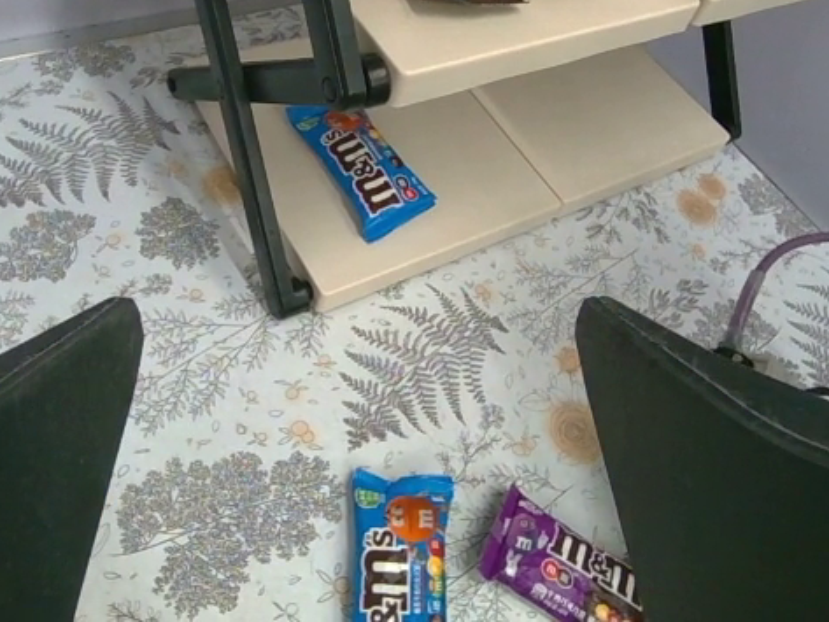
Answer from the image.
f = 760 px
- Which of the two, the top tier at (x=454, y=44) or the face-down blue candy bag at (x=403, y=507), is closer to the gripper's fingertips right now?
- The top tier
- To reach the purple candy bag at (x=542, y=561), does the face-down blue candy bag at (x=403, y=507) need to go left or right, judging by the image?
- Right
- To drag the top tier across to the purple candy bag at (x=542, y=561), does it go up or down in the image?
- Down
